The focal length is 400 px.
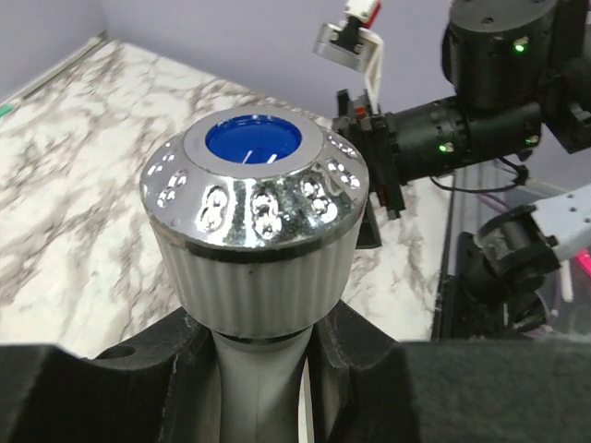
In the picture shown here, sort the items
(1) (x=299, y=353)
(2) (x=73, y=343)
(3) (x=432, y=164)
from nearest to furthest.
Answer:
(1) (x=299, y=353) → (3) (x=432, y=164) → (2) (x=73, y=343)

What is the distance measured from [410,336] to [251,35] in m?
0.58

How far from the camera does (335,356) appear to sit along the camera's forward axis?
7.0cm

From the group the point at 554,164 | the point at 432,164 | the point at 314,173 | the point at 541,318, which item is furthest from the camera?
the point at 554,164

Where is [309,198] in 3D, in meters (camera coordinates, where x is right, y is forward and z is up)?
(0.002, 0.067, 0.004)

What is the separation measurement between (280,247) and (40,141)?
660 millimetres

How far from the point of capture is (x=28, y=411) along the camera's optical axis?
0.103 feet

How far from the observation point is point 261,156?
3.03 inches

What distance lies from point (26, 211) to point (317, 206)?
0.57 metres

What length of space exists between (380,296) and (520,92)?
0.34 metres

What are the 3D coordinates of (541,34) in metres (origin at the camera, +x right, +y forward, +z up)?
(0.141, 0.230, 0.107)

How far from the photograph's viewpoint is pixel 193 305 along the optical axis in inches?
3.03

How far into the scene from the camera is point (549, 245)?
0.44m

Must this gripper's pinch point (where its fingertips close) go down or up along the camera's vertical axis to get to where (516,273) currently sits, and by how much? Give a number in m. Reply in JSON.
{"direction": "down", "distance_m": 0.040}

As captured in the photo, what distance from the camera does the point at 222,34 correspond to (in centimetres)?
75.1

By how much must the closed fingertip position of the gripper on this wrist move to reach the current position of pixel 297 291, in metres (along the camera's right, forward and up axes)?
(0.009, -0.077, 0.008)

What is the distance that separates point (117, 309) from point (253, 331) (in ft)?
1.43

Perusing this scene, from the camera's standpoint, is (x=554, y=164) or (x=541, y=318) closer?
(x=541, y=318)

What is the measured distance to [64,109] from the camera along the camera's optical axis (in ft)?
2.10

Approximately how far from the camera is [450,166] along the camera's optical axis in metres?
0.31

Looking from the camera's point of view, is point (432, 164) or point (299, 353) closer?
point (299, 353)

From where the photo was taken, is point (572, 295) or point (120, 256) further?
point (572, 295)

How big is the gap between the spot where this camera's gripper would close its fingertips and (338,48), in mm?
197

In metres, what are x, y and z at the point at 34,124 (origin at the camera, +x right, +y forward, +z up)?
(-0.403, 0.609, 0.150)

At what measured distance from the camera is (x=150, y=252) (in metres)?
0.51

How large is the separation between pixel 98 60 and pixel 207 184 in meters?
0.81

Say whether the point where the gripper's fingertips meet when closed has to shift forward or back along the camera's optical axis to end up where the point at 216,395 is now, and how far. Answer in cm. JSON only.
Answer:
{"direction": "back", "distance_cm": 5.4}
